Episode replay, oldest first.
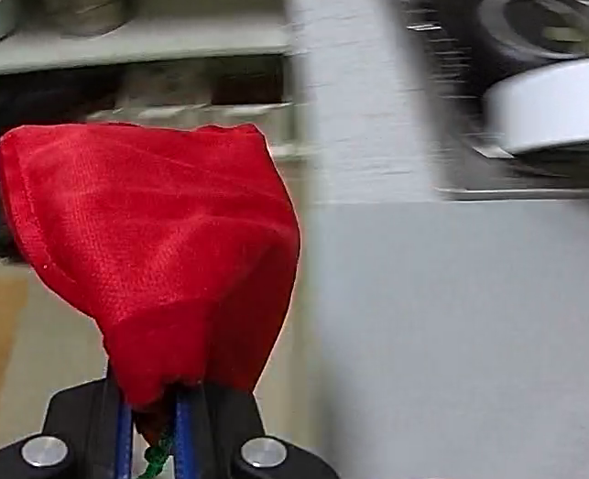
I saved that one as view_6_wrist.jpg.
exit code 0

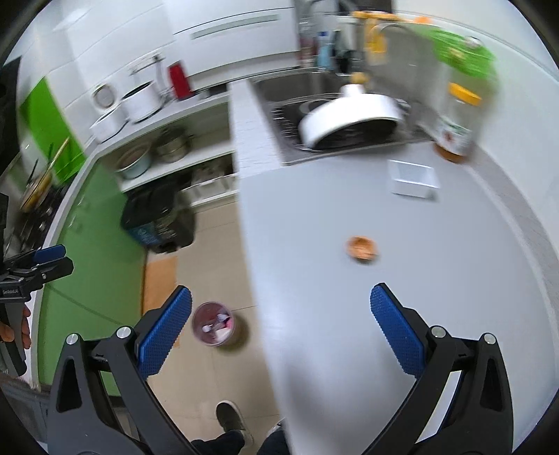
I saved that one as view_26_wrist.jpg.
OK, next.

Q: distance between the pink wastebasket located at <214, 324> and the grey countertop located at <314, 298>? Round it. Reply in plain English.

My estimate is 36 inches.

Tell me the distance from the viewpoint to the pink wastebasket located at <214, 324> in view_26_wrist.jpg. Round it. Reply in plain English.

39 inches.

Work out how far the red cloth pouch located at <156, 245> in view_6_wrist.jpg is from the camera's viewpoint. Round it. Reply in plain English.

Estimated at 4 inches.

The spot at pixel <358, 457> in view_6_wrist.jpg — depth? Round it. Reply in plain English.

Somewhere near 11 inches.

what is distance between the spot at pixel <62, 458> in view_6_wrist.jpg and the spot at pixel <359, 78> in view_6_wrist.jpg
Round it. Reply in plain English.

It's about 17 inches.

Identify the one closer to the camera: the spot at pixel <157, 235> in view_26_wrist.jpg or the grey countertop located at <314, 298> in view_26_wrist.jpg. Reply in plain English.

I'd say the grey countertop located at <314, 298> in view_26_wrist.jpg.

